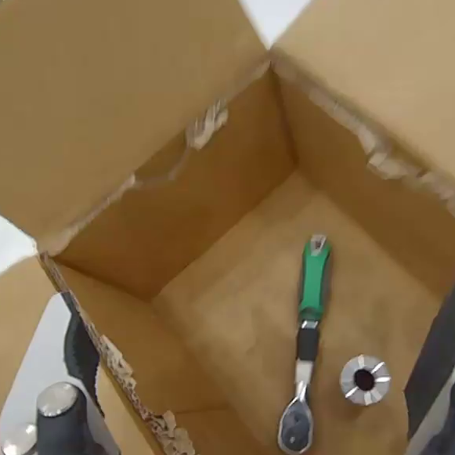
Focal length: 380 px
> Would shoving the green handle leftward bring it closer to the middle of the picture? Format: JSON
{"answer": "yes"}
> A card covers exactly one half of the image, right or left. Which half must it be if the green handle is hidden? Format: JSON
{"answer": "right"}
> Which half of the frame is the better place to drop a tool that must not touch the small metal cylinder at pixel (367,374), right or left? Format: JSON
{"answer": "left"}
> If your eyes travel down the frame, which of the green handle or the small metal cylinder at pixel (367,374) is the final one they meet? Format: JSON
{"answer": "the small metal cylinder"}
